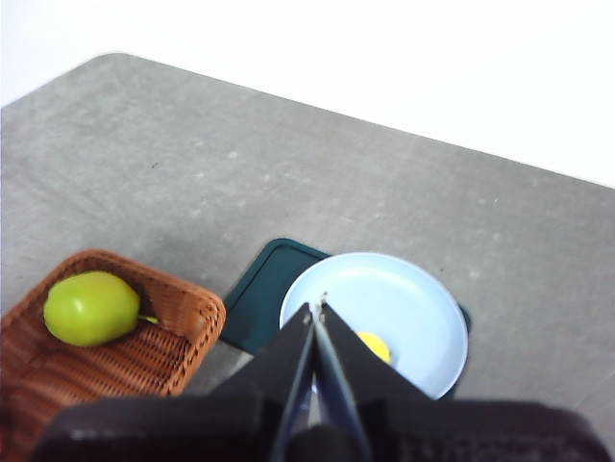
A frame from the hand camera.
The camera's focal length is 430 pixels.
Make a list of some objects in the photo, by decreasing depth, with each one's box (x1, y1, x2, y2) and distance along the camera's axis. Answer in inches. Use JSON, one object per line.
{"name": "dark green tray", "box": [221, 239, 330, 354], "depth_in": 19.6}
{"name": "light blue plate", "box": [280, 253, 468, 398], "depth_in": 18.9}
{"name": "brown woven basket", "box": [0, 249, 226, 460], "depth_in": 16.7}
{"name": "green pear", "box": [43, 270, 139, 346], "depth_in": 16.2}

